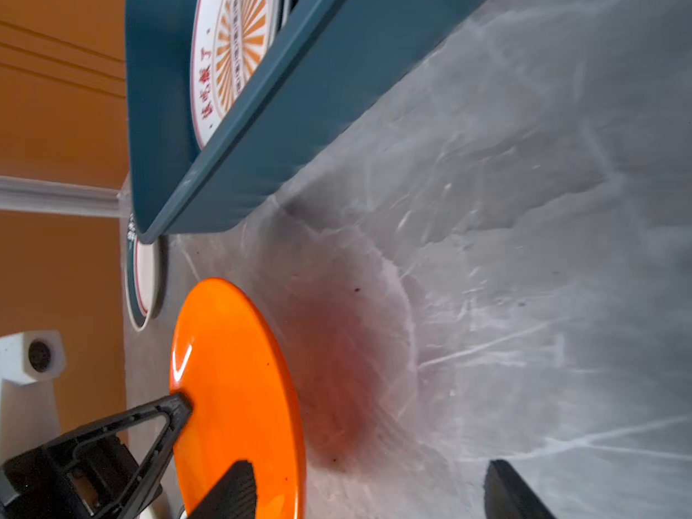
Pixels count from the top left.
Where does the orange plate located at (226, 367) sit laterally compared with the fingertips? Round it.
Answer: 8 centimeters to the left, approximately.
How far forward along the tool axis does the orange plate sit relative to the gripper's fingertips? Round it.
Answer: Close to 11 centimeters.
